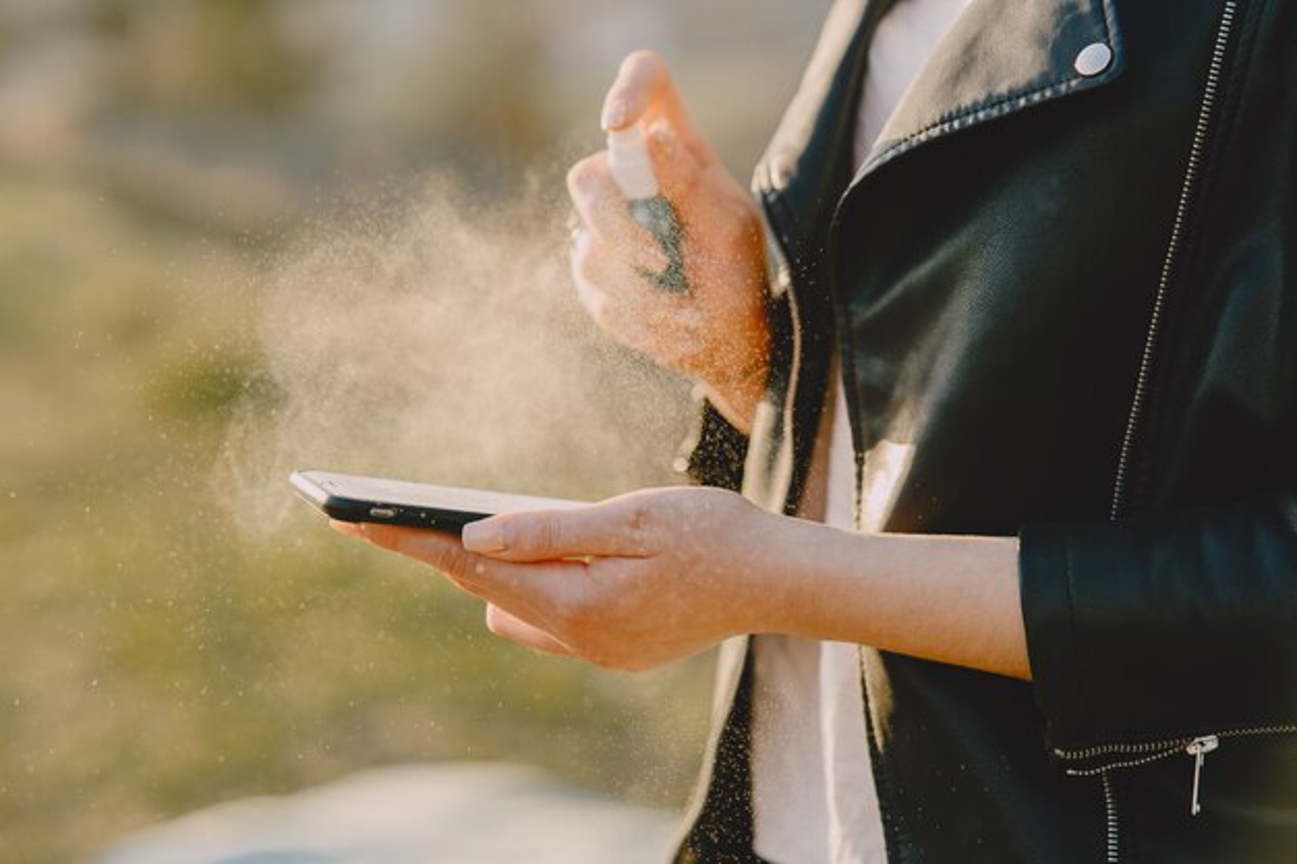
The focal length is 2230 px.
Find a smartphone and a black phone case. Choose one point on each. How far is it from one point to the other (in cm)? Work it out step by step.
Smartphone: pixel (409, 500), depth ≈ 95.4 cm
Black phone case: pixel (380, 508), depth ≈ 94.0 cm
Difference in the image plane ≈ 1.1 cm
Depth difference = 95.4 - 94.0 = 1.4 cm
Straight-line distance = sqrt(difference in the image plane^2 + depth difference^2) = sqrt(1.1^2 + 1.4^2) = 1.8 cm
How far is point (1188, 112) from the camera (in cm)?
86.1
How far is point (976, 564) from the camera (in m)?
0.88
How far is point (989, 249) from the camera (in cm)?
89.9
